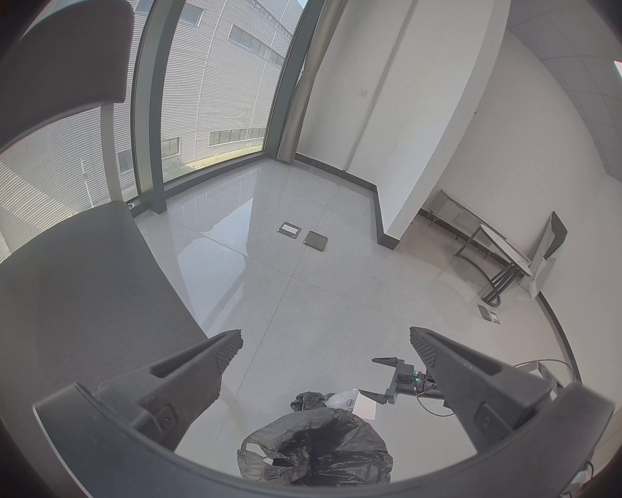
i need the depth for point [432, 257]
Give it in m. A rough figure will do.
1.38 m
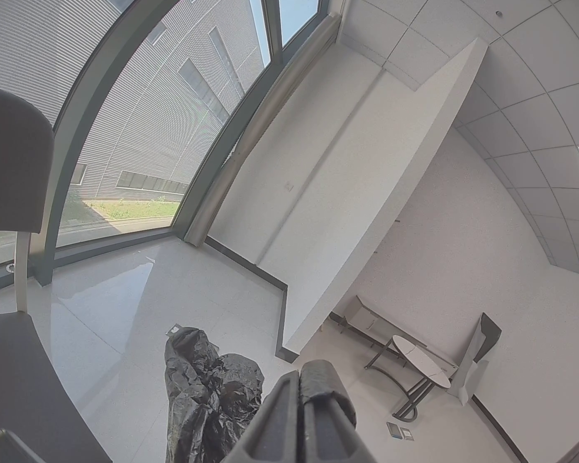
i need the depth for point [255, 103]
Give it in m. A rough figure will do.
1.99 m
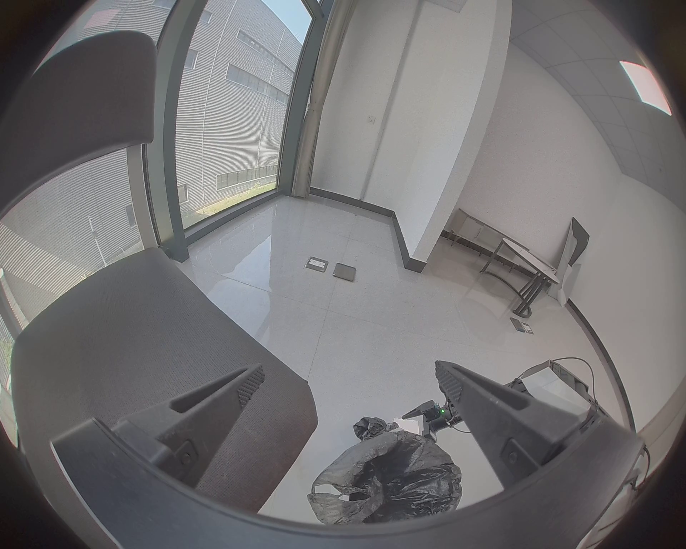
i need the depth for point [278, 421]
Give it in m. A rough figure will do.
0.11 m
